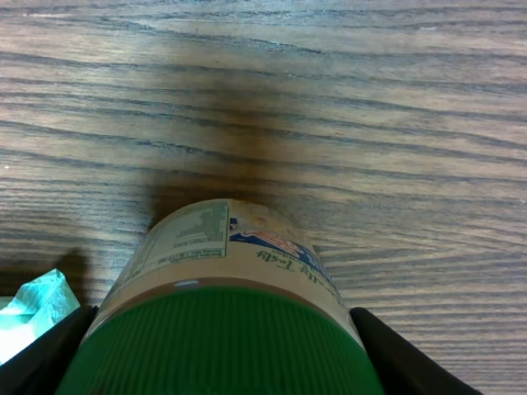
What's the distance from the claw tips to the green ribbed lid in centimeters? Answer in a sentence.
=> Distance from the claw tips to the green ribbed lid is estimated at 4.1 centimeters.
